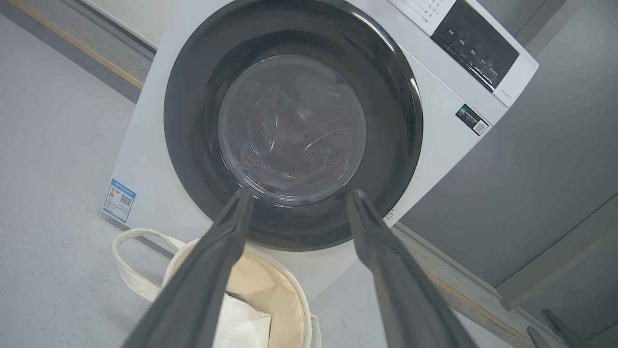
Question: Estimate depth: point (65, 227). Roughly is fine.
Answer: 56 cm, roughly.

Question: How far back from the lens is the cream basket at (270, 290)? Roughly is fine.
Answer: Somewhere near 59 cm.

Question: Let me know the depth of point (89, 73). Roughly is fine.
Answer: Point (89, 73) sits about 116 cm away.

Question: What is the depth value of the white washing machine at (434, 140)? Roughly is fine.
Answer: Somewhere near 45 cm.

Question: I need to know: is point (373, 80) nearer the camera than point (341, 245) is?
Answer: yes

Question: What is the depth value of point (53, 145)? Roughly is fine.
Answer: Roughly 72 cm.

